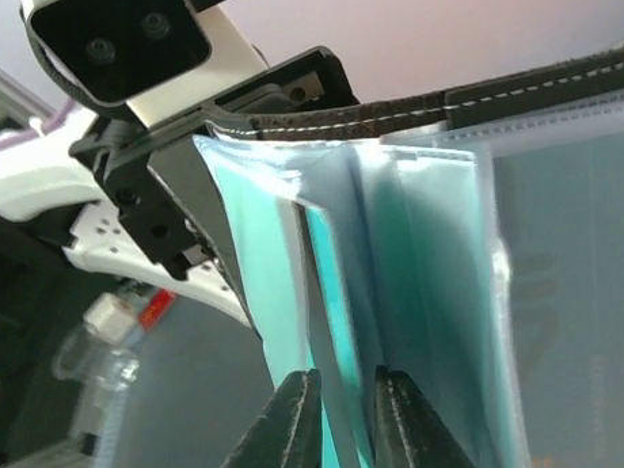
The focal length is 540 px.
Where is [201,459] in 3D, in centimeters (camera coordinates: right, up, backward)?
(-13.5, -27.7, -67.6)

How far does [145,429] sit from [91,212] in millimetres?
399

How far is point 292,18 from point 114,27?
526 millimetres

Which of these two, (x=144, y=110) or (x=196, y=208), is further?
(x=144, y=110)

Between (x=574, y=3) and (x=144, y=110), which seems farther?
(x=574, y=3)

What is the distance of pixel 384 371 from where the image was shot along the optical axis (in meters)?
0.089

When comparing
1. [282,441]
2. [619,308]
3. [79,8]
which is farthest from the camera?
[79,8]

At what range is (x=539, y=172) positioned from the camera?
0.251ft

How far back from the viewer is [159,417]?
77.5 cm

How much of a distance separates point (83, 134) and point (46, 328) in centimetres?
339.0

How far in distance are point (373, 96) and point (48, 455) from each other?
2.428ft

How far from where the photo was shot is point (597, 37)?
65.8 centimetres

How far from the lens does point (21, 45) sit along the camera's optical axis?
660 mm

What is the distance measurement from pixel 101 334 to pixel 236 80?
2.600 ft

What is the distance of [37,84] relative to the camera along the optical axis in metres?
0.700

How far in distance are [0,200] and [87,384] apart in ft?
1.883

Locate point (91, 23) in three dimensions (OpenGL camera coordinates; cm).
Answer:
(-6.3, 6.1, -15.4)

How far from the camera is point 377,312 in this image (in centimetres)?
9.4

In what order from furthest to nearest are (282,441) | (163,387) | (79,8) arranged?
1. (163,387)
2. (79,8)
3. (282,441)

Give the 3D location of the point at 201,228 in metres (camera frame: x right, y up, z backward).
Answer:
(-0.033, 0.002, -0.163)

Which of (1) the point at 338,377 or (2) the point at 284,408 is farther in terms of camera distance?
(1) the point at 338,377

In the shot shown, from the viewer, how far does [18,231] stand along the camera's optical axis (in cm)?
47.6

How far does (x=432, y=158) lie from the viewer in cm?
7.8
